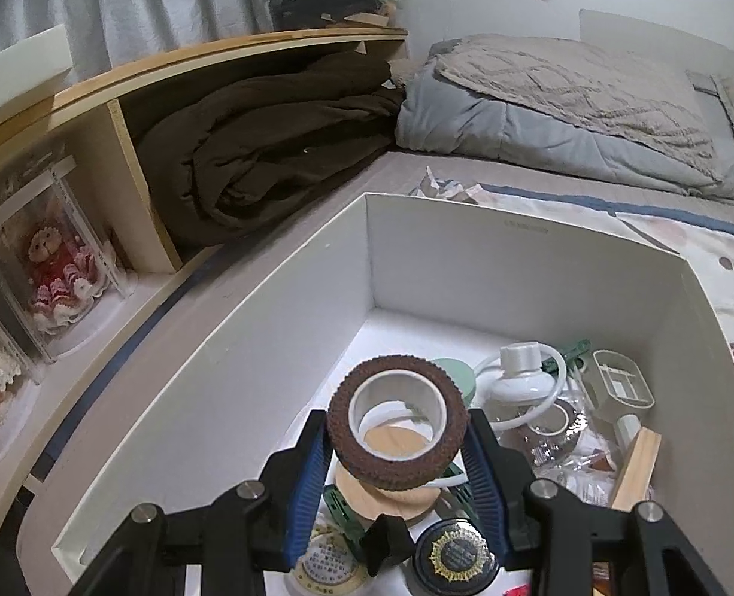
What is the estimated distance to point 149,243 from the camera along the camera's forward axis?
418 mm

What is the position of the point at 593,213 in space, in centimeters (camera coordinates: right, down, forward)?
(30.7, -12.3, 42.7)

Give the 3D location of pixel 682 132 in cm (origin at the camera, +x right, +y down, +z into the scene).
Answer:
(66.7, -38.3, 51.5)

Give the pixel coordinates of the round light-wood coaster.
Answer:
[391, 499]

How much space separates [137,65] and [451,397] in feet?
1.572

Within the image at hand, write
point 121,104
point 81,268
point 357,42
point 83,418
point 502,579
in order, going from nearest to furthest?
point 502,579
point 83,418
point 121,104
point 81,268
point 357,42

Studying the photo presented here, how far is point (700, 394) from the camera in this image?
143mm

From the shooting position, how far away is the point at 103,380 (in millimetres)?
343

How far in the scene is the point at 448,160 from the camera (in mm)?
725

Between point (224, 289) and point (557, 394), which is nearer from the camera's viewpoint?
point (557, 394)

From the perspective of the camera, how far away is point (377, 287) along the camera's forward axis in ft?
1.099

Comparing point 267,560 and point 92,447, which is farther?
point 92,447

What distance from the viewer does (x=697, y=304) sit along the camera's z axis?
16.9 cm

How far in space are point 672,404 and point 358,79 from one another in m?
0.695

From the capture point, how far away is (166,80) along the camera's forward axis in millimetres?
392

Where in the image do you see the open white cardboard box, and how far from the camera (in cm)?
(517, 240), 25.1 cm

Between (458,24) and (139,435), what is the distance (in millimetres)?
1266

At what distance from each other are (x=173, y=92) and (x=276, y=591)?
0.587 m

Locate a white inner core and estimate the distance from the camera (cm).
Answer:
[397, 425], 24.4 cm

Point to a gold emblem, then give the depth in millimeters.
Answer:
[455,557], 152 millimeters

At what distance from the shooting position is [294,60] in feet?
2.057
